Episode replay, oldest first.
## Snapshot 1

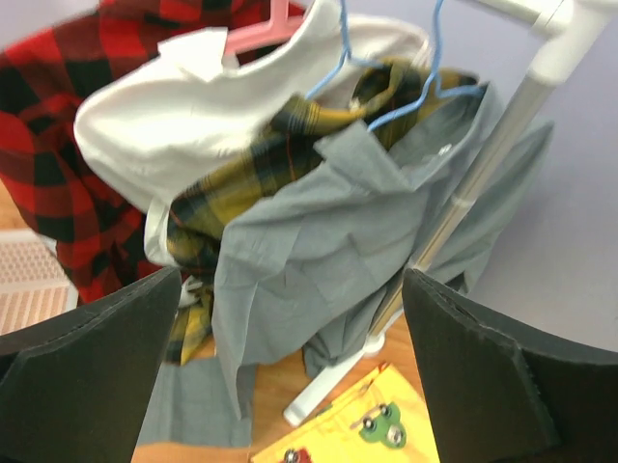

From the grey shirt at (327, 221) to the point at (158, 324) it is 24.8 cm.
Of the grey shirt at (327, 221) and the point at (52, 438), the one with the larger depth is the grey shirt at (327, 221).
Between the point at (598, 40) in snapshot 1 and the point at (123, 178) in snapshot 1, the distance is 61.6 cm.
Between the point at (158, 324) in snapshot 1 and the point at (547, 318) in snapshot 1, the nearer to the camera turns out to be the point at (158, 324) in snapshot 1.
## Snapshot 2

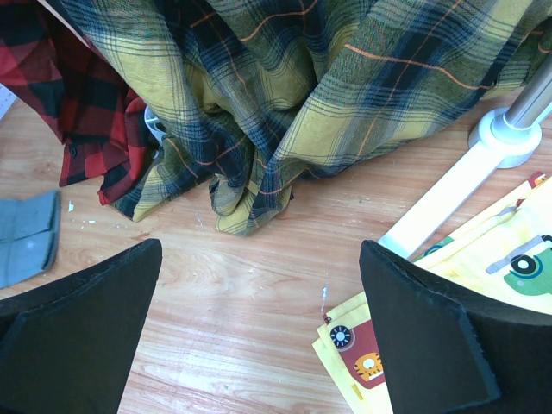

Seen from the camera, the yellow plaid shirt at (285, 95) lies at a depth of 29.5 cm.
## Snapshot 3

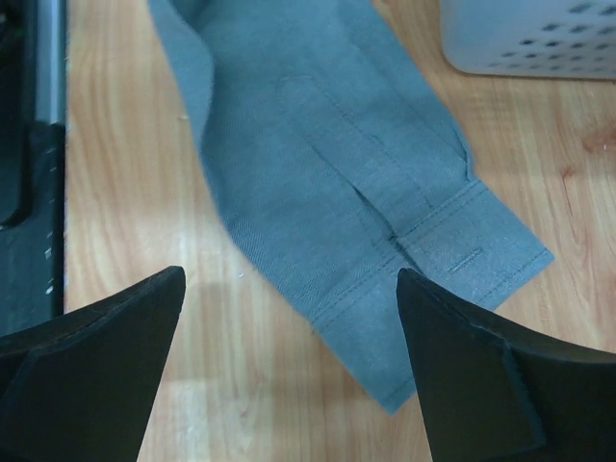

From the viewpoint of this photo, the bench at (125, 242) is 18.1 cm away.
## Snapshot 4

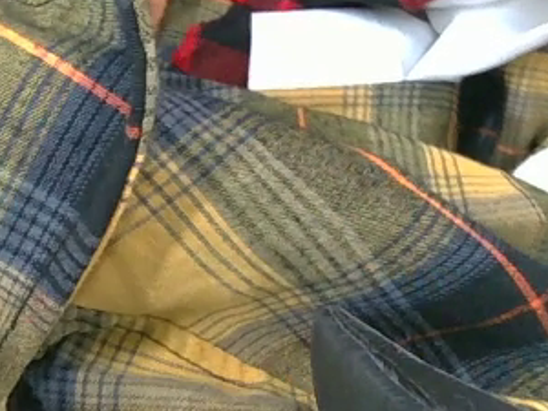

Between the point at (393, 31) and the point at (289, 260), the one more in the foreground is the point at (289, 260).
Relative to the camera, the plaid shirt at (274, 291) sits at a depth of 14.9 cm.
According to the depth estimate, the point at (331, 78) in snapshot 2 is 22.7 cm from the camera.
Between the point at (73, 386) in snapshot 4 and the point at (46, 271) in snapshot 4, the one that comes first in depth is the point at (46, 271) in snapshot 4.
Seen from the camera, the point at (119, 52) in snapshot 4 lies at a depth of 12.0 cm.
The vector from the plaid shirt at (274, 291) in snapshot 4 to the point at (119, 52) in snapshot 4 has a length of 5.9 cm.
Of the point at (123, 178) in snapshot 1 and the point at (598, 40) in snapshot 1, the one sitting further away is the point at (598, 40) in snapshot 1.
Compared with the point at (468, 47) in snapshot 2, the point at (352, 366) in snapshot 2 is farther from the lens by 6.2 cm.
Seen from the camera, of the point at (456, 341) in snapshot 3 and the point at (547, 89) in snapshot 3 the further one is the point at (547, 89) in snapshot 3.
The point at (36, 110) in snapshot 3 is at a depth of 18.6 cm.
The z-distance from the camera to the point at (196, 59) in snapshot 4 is 33.8 cm.
